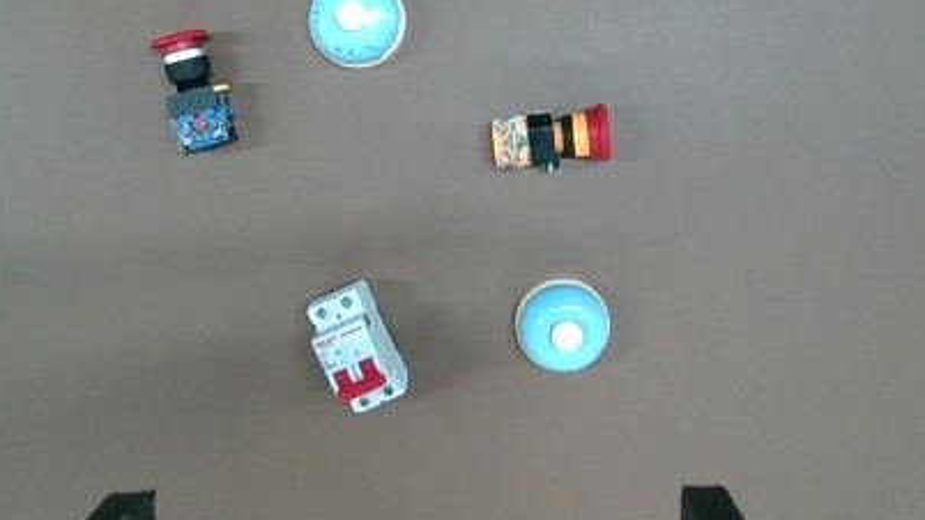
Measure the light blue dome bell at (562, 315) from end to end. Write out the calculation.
True span ~ 6.1 cm
Edges: (562, 279), (562, 371)
Apparent span = 371 - 279 = 92 px
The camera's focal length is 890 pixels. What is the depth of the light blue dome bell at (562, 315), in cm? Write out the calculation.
Distance = focal length * true span / apparent span = 890 * 6.1 / 92 = 59.0 cm
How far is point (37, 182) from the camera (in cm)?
61.6
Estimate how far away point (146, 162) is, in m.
0.61
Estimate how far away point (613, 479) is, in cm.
62.5
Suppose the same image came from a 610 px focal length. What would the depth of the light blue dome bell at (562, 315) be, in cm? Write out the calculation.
Distance = focal length * true span / apparent span = 610 * 6.1 / 92 = 40.4 cm
